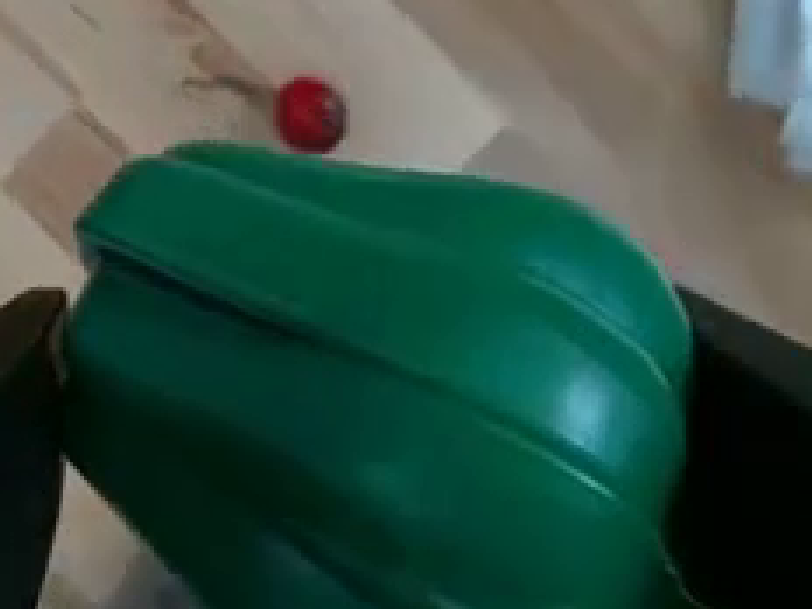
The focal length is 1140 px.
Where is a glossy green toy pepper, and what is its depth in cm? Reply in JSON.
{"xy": [383, 344], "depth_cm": 8.3}
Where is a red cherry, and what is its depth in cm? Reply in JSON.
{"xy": [313, 106], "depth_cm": 34.3}
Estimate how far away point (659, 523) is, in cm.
8.5
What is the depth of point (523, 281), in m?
0.085
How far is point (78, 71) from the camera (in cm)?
36.6
